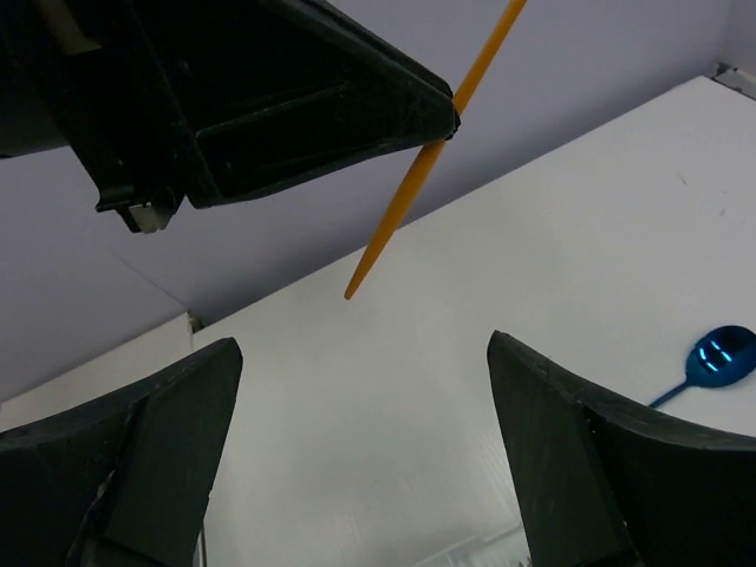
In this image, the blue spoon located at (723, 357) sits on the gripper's right.
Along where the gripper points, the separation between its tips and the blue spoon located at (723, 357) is 9.7cm.
